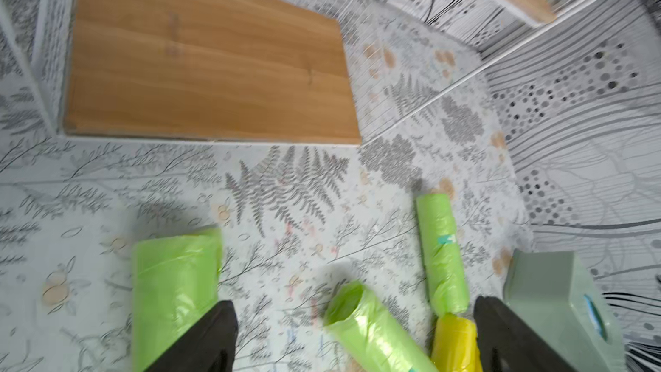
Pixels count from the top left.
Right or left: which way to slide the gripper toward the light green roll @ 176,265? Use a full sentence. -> Horizontally, the light green roll @ 176,265 is offset from the gripper to the left.
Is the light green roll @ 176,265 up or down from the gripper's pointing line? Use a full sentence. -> In the gripper frame, the vertical direction toward the light green roll @ 176,265 is down.
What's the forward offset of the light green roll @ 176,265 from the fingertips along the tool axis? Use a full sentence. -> The forward distance from the fingertips along the gripper's axis to the light green roll @ 176,265 is 8.3 cm.
